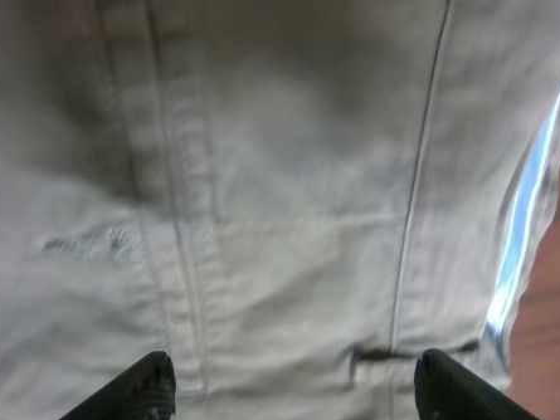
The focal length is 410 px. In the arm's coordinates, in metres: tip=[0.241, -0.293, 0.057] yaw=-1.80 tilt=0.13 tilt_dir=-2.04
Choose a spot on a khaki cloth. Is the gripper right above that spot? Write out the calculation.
Khaki cloth: pixel (267, 189)
Going straight down, the gripper lands at: (272, 237)
Error right in the image ~ -0.002 m
Error up in the image ~ 0.019 m
Image right, in the arm's axes = (cos(yaw), sin(yaw)) = (cos(-1.80), sin(-1.80)) = (-0.227, -0.974)
Image up, in the arm's axes = (-sin(yaw), cos(yaw)) = (0.974, -0.227)
Move = error right * image right + error up * image up = -0.002 * (-0.227, -0.974) + 0.019 * (0.974, -0.227) = (0.019, -0.002) m
Target = tip + move = (0.241, -0.293) + (0.019, -0.002) = (0.260, -0.295) m
Length of the move = sqrt(0.019**2 + (-0.002)**2) = 0.019 m
Lined up (within 0.02 m)? 0.019 < 0.02, so yes
